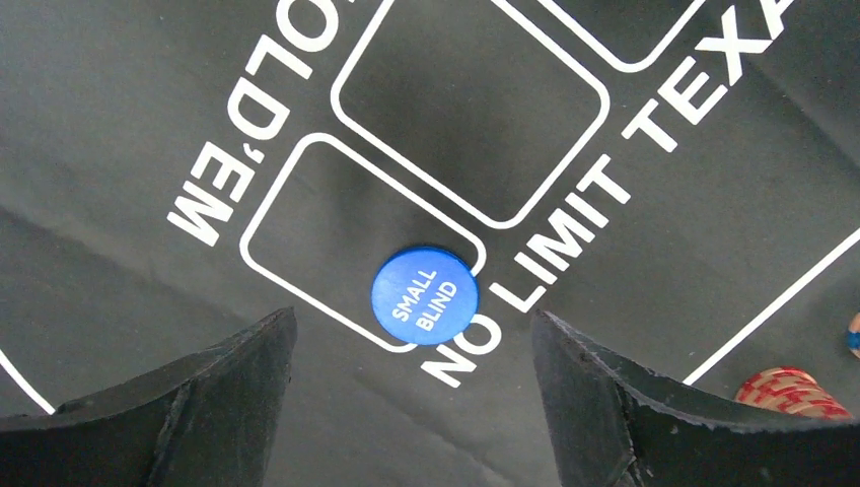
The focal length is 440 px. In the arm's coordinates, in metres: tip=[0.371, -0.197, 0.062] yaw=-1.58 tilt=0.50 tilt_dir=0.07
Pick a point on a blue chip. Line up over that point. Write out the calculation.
Blue chip: pixel (425, 284)
Where the gripper would land: (422, 266)
Error right in the picture ≈ 0.001 m
Error up in the picture ≈ -0.009 m
Picture right, in the arm's axes = (cos(yaw), sin(yaw)) = (cos(-1.58), sin(-1.58)) = (-0.009, -1.000)
Picture up, in the arm's axes = (-sin(yaw), cos(yaw)) = (1.000, -0.009)
Move = error right × picture right + error up × picture up = 0.001 × (-0.009, -1.000) + (-0.009) × (1.000, -0.009) = (-0.009, -0.001) m
Goal = tip + move = (0.371, -0.197) + (-0.009, -0.001) = (0.362, -0.198) m
Length of the move = √((-0.009)² + (-0.001)²) = 0.009 m
Already lined up (within 0.02 m)? 0.009 < 0.02, so yes
